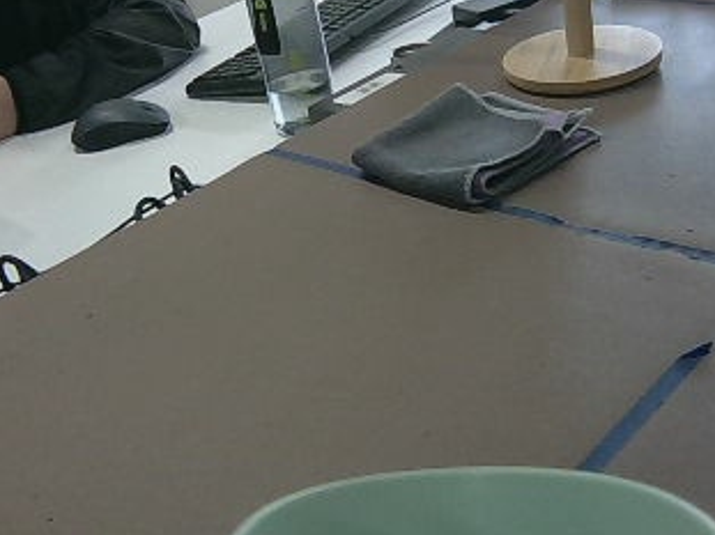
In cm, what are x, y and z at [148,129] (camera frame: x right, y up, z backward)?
(-22.6, 14.9, -116.0)

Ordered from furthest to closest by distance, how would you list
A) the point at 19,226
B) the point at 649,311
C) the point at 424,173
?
the point at 19,226 → the point at 424,173 → the point at 649,311

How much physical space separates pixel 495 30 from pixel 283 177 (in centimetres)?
32.4

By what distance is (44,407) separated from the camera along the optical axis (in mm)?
572

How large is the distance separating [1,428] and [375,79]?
2.170 feet

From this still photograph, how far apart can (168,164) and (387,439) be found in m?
0.65

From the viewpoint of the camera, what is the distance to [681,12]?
0.94m

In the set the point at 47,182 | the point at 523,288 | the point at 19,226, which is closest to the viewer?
the point at 523,288

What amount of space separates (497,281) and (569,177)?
135 millimetres

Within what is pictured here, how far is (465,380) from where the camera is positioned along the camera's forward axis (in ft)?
1.71

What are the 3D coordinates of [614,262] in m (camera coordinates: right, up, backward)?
(0.143, 0.003, -0.589)

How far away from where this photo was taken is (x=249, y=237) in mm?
704

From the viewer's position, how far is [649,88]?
31.74 inches

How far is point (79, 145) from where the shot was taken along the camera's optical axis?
3.800 feet

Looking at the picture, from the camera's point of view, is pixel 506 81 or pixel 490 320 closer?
pixel 490 320

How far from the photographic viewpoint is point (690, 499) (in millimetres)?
423

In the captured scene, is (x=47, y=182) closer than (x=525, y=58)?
No

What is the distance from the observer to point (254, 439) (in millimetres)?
511

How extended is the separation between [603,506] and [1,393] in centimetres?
47.2

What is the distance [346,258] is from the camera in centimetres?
65.3

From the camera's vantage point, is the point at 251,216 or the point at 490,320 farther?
the point at 251,216

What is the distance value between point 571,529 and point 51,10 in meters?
1.25

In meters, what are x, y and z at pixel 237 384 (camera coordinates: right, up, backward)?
(-0.061, -0.060, -0.555)
